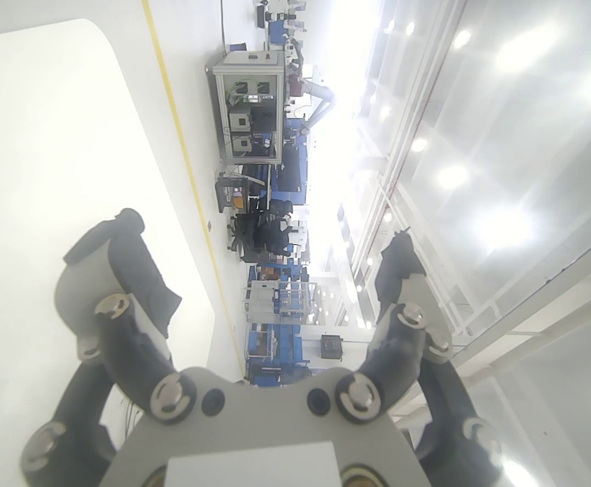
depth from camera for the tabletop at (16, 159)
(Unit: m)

About 0.22 m.

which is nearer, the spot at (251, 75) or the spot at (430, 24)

The spot at (251, 75).

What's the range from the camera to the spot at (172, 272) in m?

About 0.60 m.

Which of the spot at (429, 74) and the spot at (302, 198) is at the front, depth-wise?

The spot at (302, 198).

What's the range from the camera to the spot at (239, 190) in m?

About 3.51 m.

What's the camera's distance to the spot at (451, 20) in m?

About 4.87 m.

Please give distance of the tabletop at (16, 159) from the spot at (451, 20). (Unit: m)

About 7.19 m.

